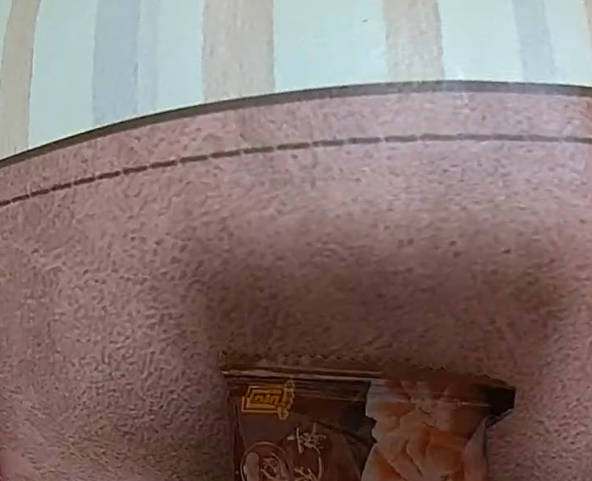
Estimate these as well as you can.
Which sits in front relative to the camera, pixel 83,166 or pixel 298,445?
pixel 298,445
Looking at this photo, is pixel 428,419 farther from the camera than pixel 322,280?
nope
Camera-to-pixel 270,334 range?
approx. 11.4 cm
